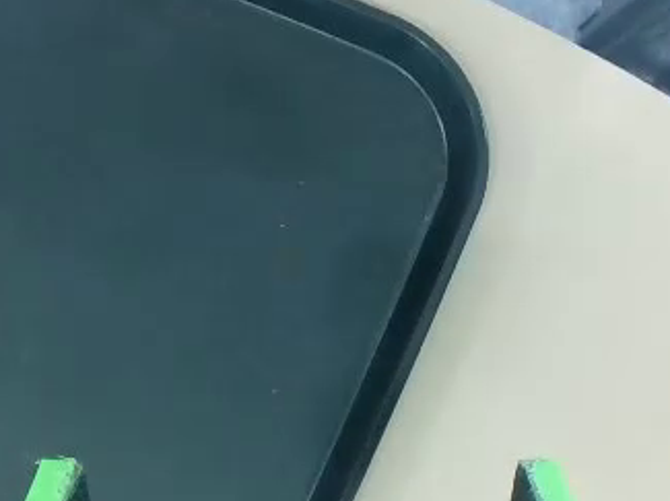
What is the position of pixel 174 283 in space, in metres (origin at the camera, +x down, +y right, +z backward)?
(0.013, -0.063, -0.286)

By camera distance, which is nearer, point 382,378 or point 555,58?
point 382,378

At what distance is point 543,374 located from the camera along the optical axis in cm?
29.3

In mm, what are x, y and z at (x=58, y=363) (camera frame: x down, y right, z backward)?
(45, -111, -282)

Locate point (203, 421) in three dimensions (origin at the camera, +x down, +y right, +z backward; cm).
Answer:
(6.7, -5.2, -28.3)

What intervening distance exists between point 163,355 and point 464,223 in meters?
0.127

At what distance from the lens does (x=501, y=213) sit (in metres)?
0.296

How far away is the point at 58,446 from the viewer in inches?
11.02

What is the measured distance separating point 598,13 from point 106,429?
1.100 metres

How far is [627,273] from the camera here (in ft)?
0.975

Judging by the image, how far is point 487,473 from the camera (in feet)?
0.949

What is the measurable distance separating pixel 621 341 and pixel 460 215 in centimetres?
8.9

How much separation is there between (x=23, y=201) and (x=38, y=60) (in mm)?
60

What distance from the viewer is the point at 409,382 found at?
0.290 metres

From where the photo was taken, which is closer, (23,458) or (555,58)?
(23,458)

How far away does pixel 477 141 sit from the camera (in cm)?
28.4

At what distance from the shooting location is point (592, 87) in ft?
0.991

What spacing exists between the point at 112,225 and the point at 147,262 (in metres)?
0.021

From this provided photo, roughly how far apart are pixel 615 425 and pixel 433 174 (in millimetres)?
130

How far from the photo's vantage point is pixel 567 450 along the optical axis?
0.955ft
